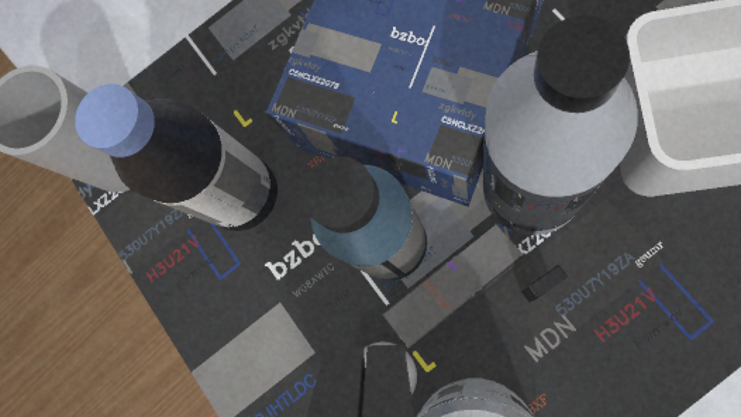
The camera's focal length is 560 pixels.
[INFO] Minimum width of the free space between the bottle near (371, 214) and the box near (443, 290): 0.012 m
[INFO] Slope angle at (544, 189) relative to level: 88°
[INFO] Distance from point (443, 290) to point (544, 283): 0.061 m
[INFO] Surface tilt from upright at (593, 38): 90°
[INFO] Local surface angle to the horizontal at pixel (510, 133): 62°
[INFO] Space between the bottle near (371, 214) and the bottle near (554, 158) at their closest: 0.043 m
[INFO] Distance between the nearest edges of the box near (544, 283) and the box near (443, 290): 0.015 m
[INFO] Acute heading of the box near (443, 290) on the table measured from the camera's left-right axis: 38°
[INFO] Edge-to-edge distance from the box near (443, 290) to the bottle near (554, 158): 0.006 m
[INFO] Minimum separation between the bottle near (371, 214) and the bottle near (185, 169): 0.060 m
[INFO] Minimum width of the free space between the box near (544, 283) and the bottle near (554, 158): 0.025 m
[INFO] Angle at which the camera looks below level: 74°
